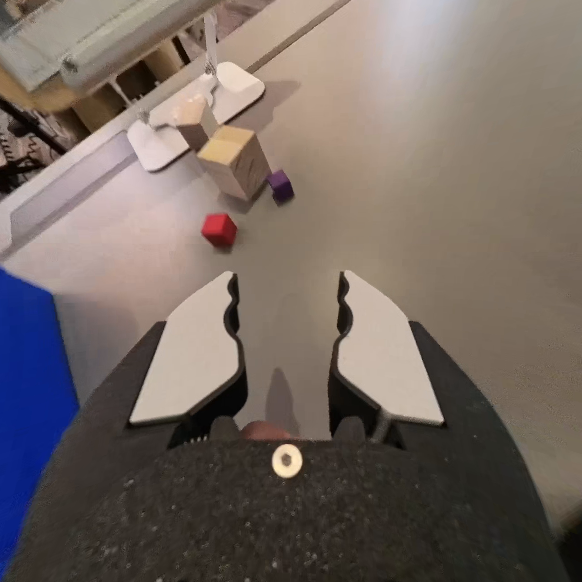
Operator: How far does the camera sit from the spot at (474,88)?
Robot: Depth: 26.6 centimeters.
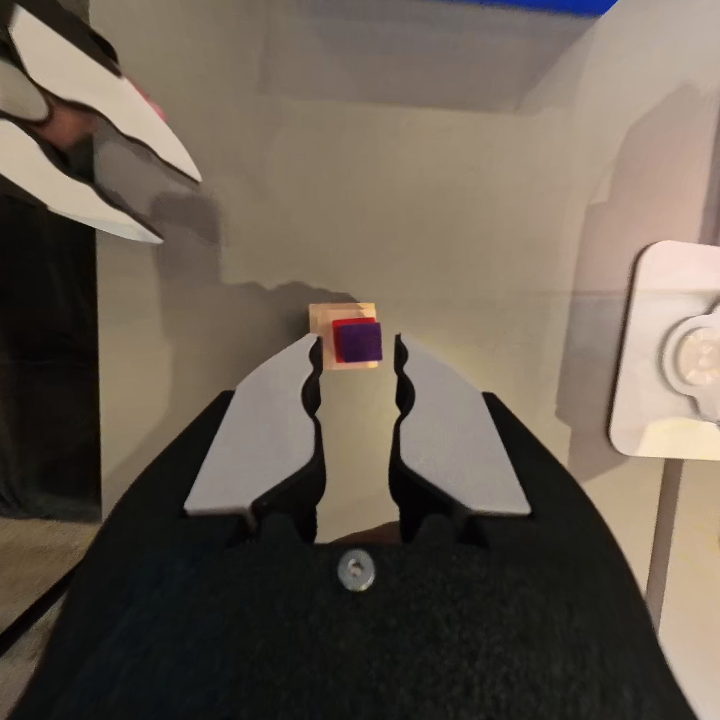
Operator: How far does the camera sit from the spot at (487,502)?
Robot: Depth: 6.3 centimeters.
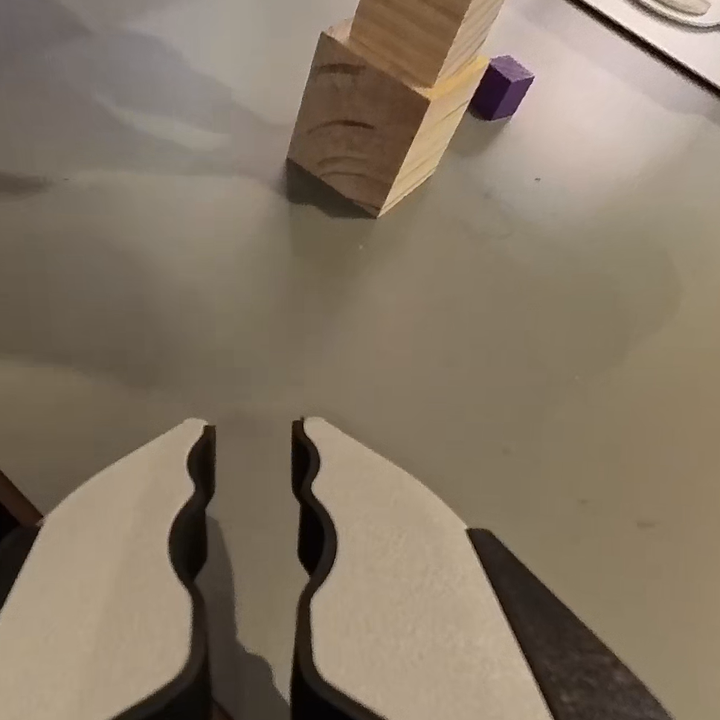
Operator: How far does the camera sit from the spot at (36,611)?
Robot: Depth: 6.8 centimeters.
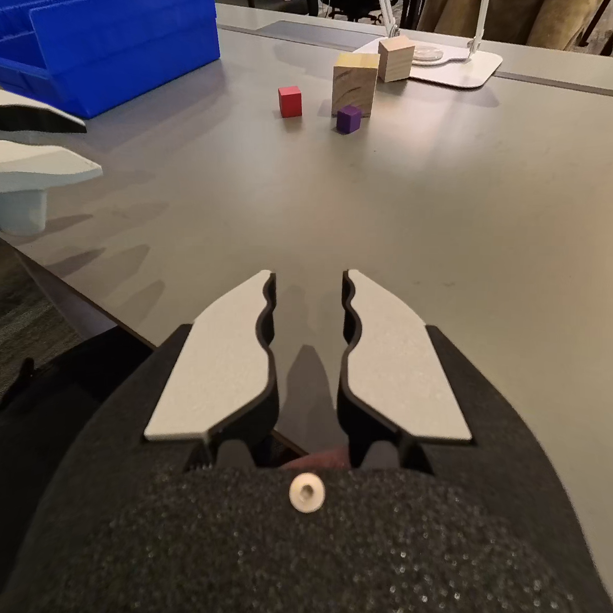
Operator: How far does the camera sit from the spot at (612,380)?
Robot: Depth: 16.4 centimeters.
